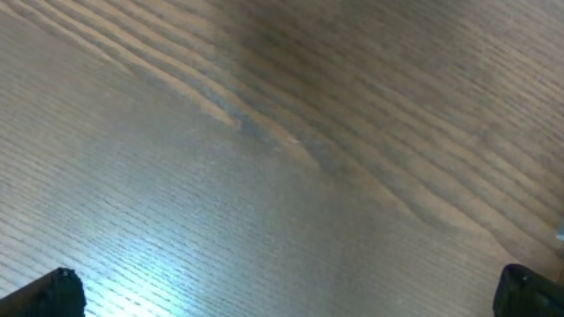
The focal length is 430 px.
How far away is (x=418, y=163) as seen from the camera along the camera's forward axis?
0.298 m

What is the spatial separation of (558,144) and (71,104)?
336 millimetres

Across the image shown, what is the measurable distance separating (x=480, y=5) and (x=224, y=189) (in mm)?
222

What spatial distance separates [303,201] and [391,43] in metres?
0.125

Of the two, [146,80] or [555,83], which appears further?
[555,83]

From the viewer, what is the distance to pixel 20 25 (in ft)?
0.883

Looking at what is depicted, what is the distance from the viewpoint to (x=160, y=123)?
0.916ft

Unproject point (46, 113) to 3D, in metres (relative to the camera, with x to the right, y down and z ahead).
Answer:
(-0.150, -0.028, 0.272)

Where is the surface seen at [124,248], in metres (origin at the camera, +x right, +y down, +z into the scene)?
(-0.100, 0.057, 0.278)

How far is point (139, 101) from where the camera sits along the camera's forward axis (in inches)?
10.93

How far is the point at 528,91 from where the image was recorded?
0.307 metres

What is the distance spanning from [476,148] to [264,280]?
0.565 ft

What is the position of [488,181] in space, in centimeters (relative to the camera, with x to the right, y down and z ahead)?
(14.5, 1.6, 30.4)

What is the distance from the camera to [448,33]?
300mm

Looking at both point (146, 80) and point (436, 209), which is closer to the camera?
point (146, 80)

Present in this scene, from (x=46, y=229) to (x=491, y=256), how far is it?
0.297 metres

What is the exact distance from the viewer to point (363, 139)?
29.4cm

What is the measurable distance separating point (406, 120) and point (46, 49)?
241mm

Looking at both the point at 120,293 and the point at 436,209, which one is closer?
the point at 120,293

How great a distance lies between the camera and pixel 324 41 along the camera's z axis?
0.953 ft

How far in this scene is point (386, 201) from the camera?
0.972 feet
